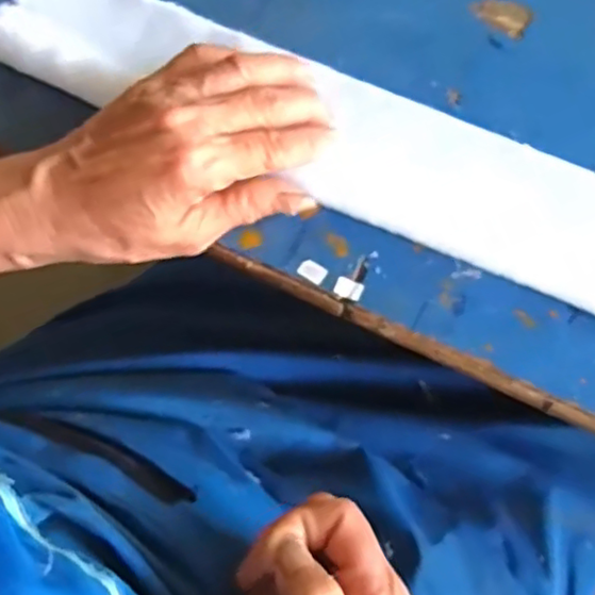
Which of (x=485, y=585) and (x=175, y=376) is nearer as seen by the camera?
(x=485, y=585)

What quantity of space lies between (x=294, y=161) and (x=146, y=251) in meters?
0.075

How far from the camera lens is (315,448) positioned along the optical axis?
382 mm

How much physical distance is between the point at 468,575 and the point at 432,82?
25.8 centimetres

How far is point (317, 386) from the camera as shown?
0.431 metres

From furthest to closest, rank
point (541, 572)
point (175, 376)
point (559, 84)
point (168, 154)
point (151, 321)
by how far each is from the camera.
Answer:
point (151, 321) → point (175, 376) → point (541, 572) → point (559, 84) → point (168, 154)

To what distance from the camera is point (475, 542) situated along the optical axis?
36.4 centimetres

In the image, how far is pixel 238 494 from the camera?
34.6 cm

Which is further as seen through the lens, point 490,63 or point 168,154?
point 490,63

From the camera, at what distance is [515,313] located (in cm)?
30.1

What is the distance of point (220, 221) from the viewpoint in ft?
0.990

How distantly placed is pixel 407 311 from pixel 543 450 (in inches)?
6.38

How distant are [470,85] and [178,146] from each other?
157mm

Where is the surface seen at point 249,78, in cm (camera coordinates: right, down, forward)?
(-2.0, -9.5, 29.0)

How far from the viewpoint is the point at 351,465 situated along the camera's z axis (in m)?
0.376

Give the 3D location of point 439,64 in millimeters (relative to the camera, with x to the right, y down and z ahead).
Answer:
(73, -120, 338)

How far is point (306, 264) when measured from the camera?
1.030ft

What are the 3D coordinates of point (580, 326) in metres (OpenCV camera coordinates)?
(0.129, 0.013, 0.297)

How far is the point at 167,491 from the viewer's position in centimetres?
31.8

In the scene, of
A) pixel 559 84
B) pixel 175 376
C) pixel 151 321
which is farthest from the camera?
pixel 151 321

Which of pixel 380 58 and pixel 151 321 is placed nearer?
pixel 380 58

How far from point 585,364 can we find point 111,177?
0.723 feet

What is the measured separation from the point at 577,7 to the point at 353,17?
11.5cm
